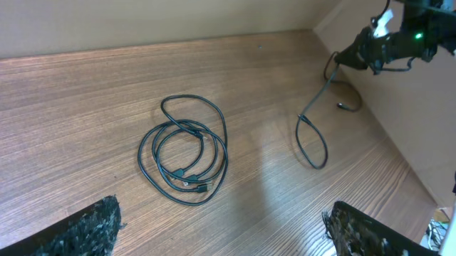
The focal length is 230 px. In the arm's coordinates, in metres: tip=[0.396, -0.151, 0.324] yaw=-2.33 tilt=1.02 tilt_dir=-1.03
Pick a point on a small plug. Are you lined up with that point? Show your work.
Small plug: pixel (203, 188)
Spot straight below the gripper: (142, 244)
Offset right in the picture ~ 0.093 m
Offset up in the picture ~ 0.099 m
Picture right, in the arm's axes = (cos(yaw), sin(yaw)) = (cos(-2.33), sin(-2.33)) = (-0.688, -0.725)
Picture up, in the arm's axes = (-sin(yaw), cos(yaw)) = (0.725, -0.688)
Move = offset right * picture right + offset up * picture up = 0.093 * (-0.688, -0.725) + 0.099 * (0.725, -0.688) = (0.008, -0.136) m
New position = tip + move = (0.396, -0.151) + (0.008, -0.136) = (0.404, -0.287) m
Length of the move = sqrt(0.008**2 + (-0.136)**2) = 0.136 m
Lined up (within 0.02 m)? 0.136 >= 0.02, so no
